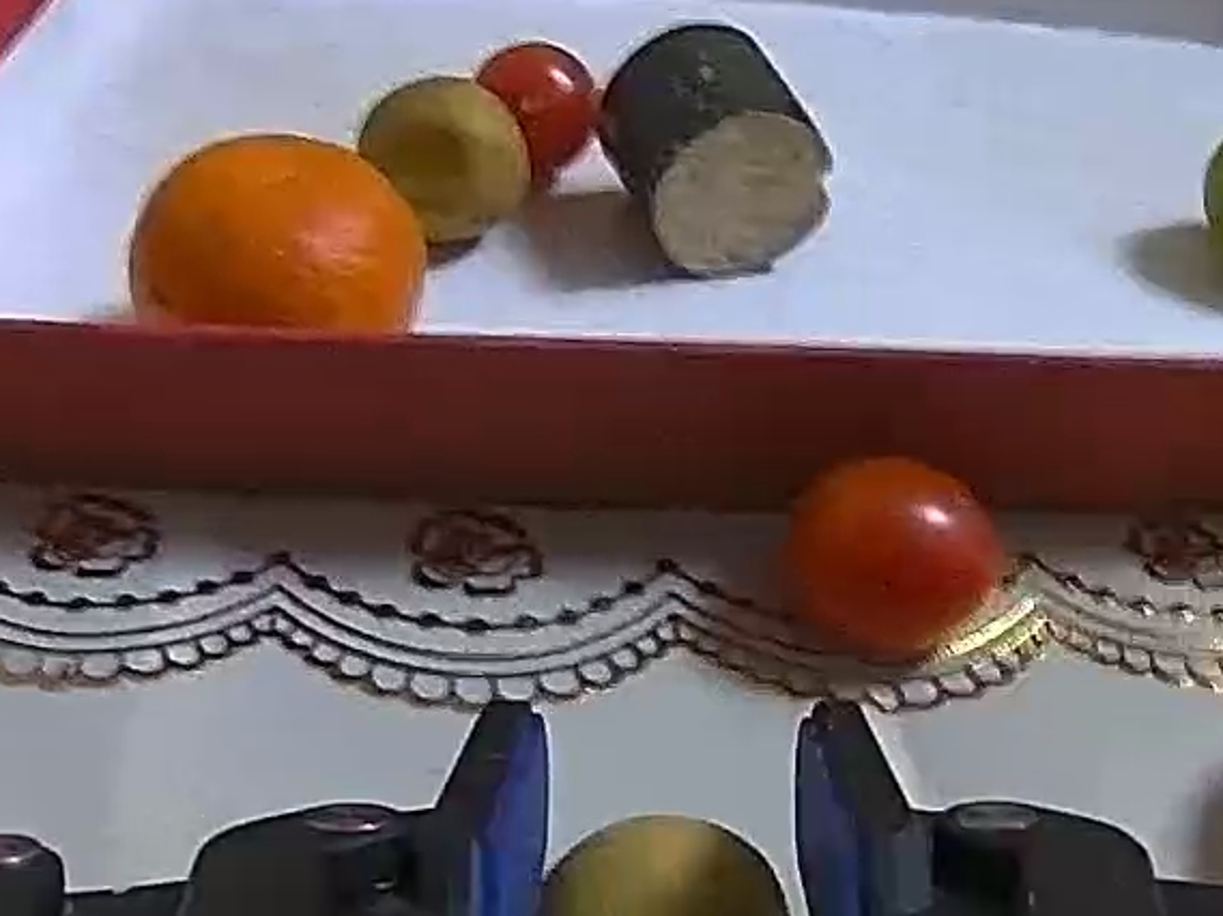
- Is the red tomato at x=895, y=560 under 7 centimeters wide?
- yes
- answer left or right: which way must the red tomato at x=895, y=560 move to be horizontally centred in the image?
- left
- To put the red tray at x=1013, y=297 at the red tomato at x=895, y=560, which way in the frame must it move? Answer with up or down.
- down
